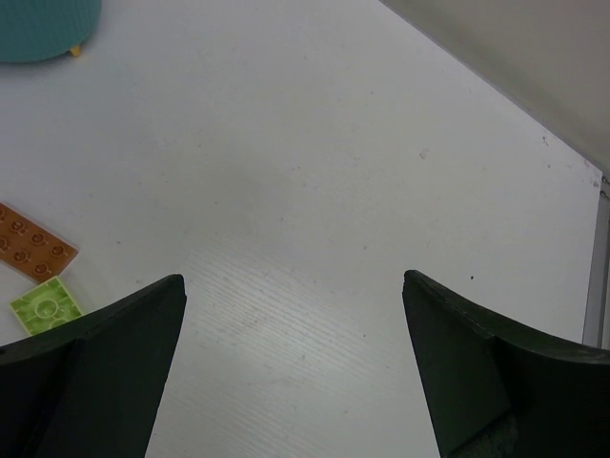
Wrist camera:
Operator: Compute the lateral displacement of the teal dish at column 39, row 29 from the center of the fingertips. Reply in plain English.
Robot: Measured left/right from the fingertips, the teal dish sits 18.9 cm left.
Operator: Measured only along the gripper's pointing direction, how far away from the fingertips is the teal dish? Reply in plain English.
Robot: The approach depth from the fingertips to the teal dish is about 20.8 cm.
